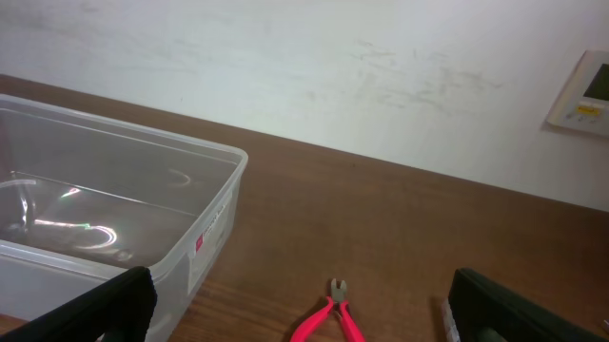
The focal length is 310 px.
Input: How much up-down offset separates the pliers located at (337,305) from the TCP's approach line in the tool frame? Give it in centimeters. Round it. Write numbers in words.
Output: Seventeen centimetres down
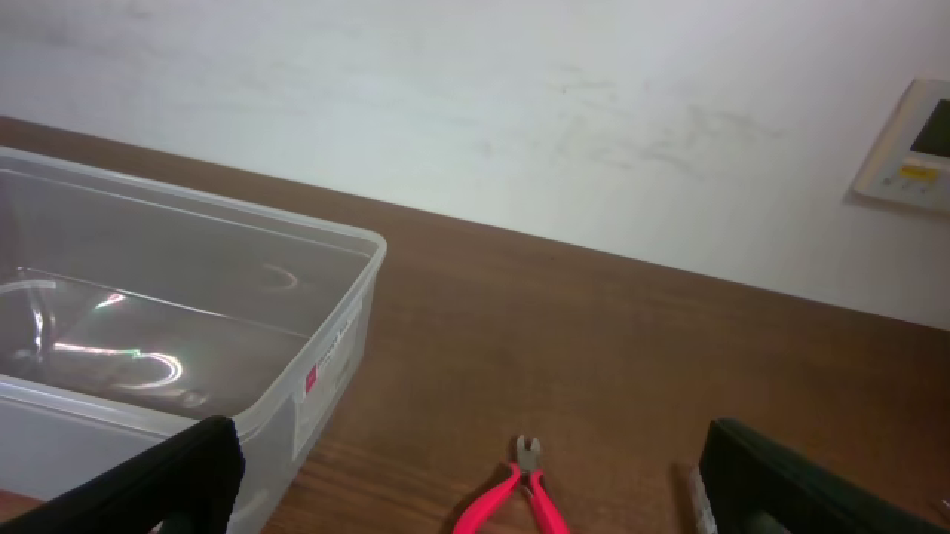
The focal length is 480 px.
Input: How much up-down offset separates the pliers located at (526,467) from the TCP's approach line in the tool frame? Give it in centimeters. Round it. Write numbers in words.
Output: Seventeen centimetres down
